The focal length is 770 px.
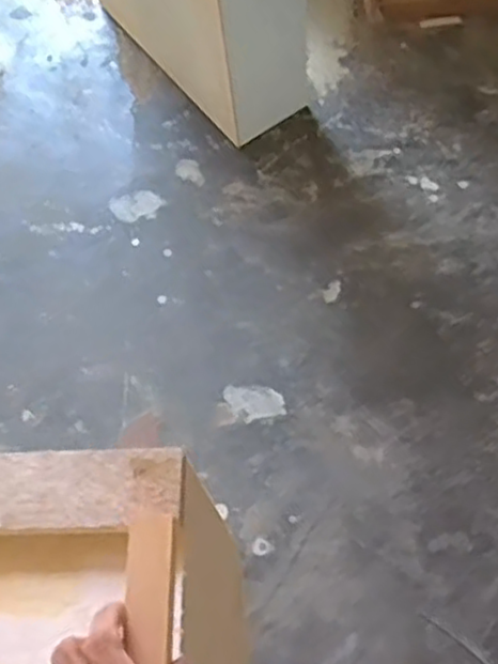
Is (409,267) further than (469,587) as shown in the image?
Yes

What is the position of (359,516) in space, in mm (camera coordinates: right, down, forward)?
(152, 252, 1085)

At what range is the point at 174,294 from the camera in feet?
4.092

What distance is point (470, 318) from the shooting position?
118.7cm

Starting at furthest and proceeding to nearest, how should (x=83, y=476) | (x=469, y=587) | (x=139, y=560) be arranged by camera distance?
(x=469, y=587) → (x=83, y=476) → (x=139, y=560)

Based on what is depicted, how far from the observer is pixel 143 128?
1406 mm

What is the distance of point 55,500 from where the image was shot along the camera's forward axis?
0.585m

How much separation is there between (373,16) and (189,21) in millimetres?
455

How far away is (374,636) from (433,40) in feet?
3.493

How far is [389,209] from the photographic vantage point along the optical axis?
129.3 cm

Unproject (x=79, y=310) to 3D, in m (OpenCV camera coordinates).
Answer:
(-0.275, -0.036, 1.250)

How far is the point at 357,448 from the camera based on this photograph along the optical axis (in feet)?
3.690

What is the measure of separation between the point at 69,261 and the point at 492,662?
855 mm

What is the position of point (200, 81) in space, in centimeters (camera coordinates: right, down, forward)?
(-8.7, -44.4, 132.8)

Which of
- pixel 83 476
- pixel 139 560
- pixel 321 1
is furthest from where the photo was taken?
pixel 321 1

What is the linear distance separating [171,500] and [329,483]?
0.561m

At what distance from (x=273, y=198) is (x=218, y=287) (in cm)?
19.8

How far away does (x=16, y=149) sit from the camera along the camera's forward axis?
1409 millimetres

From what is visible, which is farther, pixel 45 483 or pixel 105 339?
pixel 105 339

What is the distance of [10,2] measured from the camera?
5.151 feet

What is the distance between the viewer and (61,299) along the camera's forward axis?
126.2 centimetres

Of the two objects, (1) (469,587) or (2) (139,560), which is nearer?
(2) (139,560)

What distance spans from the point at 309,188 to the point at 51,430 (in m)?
0.584
